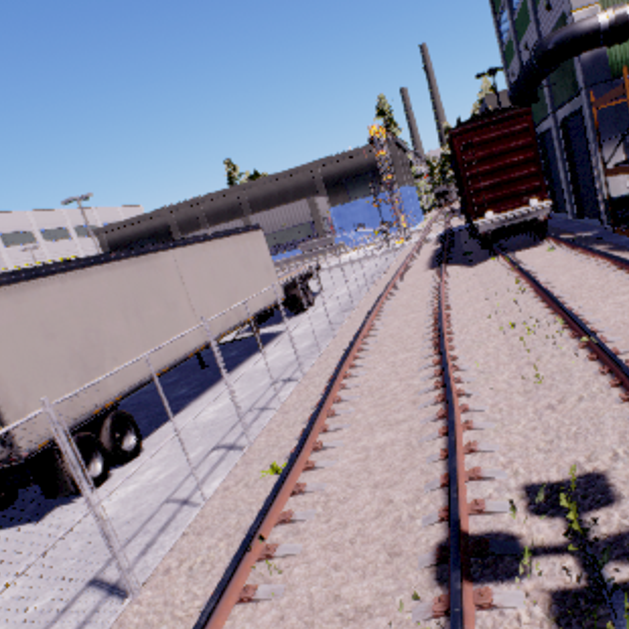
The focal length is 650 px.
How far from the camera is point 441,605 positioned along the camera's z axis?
437 cm

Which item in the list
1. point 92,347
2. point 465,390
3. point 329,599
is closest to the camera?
point 329,599

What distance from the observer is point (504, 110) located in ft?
81.0

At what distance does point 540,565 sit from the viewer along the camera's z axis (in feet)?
15.2

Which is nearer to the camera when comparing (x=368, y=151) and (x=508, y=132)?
(x=508, y=132)

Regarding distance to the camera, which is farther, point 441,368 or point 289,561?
point 441,368

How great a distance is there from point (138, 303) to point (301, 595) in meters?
11.1

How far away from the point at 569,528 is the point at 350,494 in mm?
2854

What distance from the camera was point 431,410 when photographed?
9.00m

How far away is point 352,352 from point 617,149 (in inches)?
615

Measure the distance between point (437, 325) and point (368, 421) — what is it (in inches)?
240

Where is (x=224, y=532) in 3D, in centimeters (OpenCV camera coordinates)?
(-98, 244, 709)

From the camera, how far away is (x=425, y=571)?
4.99m

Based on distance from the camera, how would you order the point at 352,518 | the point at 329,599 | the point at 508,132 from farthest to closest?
the point at 508,132 > the point at 352,518 > the point at 329,599

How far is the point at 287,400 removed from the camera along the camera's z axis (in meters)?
12.8

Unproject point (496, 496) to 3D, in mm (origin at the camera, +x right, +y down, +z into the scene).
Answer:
(1753, 1755, 5895)

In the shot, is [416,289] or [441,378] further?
[416,289]

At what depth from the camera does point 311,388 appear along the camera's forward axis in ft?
42.0

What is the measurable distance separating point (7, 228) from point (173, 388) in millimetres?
75041

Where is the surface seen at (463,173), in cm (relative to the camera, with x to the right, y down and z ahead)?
(582, -522, 2532)

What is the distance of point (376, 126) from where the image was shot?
52936 millimetres

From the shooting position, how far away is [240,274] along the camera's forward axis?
2170cm

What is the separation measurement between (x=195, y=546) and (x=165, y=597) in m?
0.98
